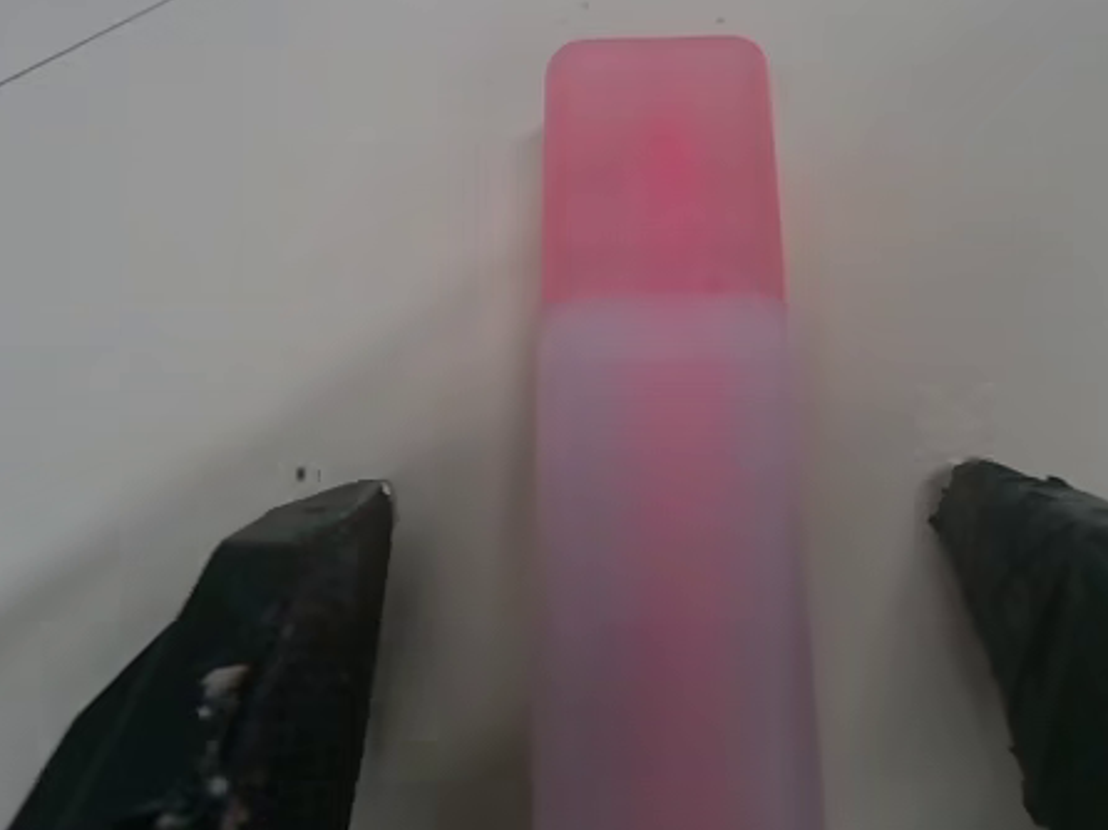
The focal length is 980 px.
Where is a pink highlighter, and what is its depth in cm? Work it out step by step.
Pixel: (672, 550)
Edge pixels: (537, 528), (798, 528)
Apparent span = 798 - 537 = 261 px
Real span ~ 2.4 cm
Depth = focal length * real span / apparent span = 980 * 2.4 / 261 = 9.0 cm
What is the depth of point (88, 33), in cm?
14.2
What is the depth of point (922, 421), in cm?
10.8
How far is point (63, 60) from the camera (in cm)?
14.0
